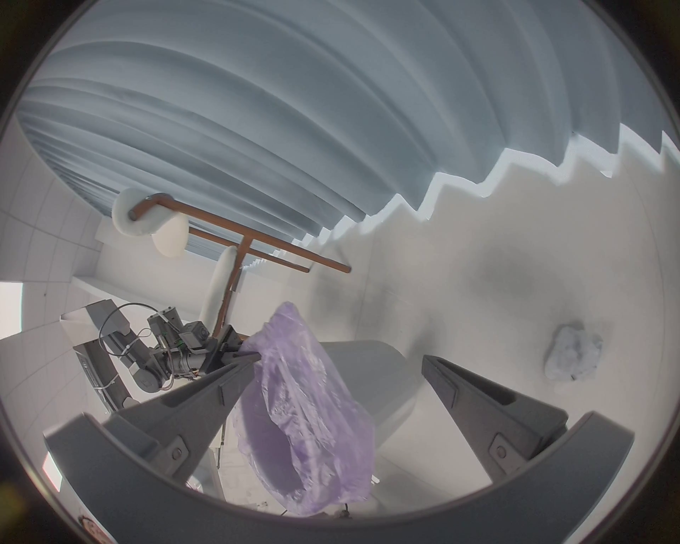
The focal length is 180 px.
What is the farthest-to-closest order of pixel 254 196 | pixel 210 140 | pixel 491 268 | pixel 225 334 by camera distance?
pixel 254 196, pixel 210 140, pixel 491 268, pixel 225 334

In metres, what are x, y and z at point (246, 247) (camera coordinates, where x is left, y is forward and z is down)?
(0.282, 0.518, -0.076)

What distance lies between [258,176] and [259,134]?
0.717 ft

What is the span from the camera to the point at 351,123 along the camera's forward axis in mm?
317

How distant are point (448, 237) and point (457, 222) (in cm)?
4.6

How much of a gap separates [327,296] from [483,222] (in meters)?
0.605

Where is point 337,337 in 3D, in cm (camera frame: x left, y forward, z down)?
(0.8, 63.6, 23.2)

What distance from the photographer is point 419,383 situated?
37.6cm

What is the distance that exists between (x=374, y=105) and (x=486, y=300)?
47.7cm

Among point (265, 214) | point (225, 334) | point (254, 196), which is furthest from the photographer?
point (265, 214)

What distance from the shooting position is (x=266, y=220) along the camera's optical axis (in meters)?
0.921

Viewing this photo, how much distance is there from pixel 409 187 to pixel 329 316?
529 mm

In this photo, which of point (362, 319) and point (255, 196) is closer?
point (362, 319)

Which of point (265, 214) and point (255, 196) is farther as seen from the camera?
point (265, 214)

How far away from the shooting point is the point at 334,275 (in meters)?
0.775

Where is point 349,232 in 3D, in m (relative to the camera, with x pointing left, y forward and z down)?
(-0.041, 0.783, -0.170)

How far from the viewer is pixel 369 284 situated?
596 mm

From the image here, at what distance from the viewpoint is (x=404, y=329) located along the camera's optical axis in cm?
44.7

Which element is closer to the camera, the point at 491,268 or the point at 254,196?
the point at 491,268

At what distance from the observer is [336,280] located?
0.749 meters

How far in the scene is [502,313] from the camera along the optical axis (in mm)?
280

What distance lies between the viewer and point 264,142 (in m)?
0.415

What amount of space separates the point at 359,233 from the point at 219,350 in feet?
2.019
